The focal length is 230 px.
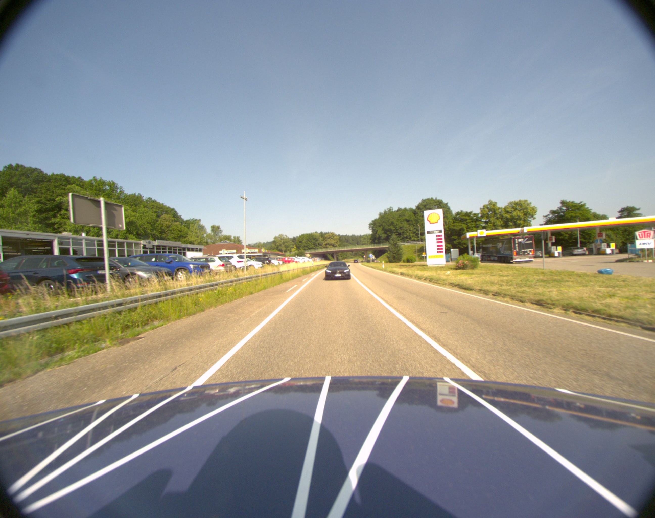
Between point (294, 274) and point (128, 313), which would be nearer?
point (128, 313)

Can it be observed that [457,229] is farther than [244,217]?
Yes

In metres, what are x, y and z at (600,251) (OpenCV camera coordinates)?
(45.52, -1.78, 38.53)

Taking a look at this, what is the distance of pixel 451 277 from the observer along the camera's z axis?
1336 centimetres

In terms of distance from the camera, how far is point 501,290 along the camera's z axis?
28.3ft

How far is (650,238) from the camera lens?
2046 centimetres

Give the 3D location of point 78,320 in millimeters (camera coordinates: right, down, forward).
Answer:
(-5385, 1256, 4956)

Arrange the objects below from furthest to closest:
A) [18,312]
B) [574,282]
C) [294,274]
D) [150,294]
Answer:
[294,274] > [574,282] > [150,294] > [18,312]

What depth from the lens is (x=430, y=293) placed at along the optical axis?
32.2ft

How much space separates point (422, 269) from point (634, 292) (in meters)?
14.0

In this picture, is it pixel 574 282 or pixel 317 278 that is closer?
pixel 574 282

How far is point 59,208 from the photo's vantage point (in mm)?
69955

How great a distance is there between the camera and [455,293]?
380 inches

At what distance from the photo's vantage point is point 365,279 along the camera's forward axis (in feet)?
54.3

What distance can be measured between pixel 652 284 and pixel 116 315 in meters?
16.3

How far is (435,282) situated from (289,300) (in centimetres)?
870

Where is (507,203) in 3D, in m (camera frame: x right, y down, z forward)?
(47.66, -15.28, 61.22)

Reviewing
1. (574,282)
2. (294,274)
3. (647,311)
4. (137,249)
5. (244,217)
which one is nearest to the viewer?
(647,311)

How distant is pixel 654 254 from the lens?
21328 millimetres

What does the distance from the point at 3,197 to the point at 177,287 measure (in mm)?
103441

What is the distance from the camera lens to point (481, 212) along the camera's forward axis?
63.0m

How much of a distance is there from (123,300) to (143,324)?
0.84m

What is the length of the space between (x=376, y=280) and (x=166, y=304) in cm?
1146
